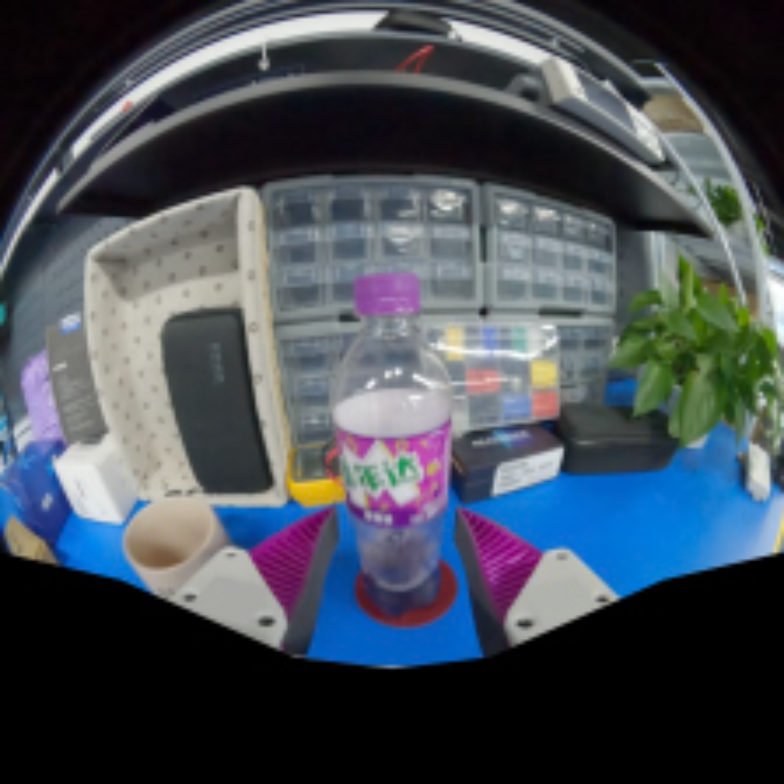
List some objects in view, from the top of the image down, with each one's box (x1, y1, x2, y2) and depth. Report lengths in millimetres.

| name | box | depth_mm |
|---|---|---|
| clear plastic organizer box | [262, 175, 483, 322] | 325 |
| clear plastic organizer box | [483, 186, 616, 312] | 376 |
| plastic bottle | [332, 273, 452, 616] | 123 |
| black case | [161, 308, 273, 494] | 258 |
| clear plastic organizer box | [424, 318, 560, 434] | 369 |
| yellow plastic object | [444, 326, 466, 360] | 359 |
| yellow plastic object | [532, 360, 556, 388] | 379 |
| black case | [556, 402, 679, 472] | 316 |
| yellow plastic object | [287, 452, 343, 508] | 317 |
| beige cup | [122, 497, 231, 598] | 192 |
| red round coaster | [354, 560, 458, 626] | 218 |

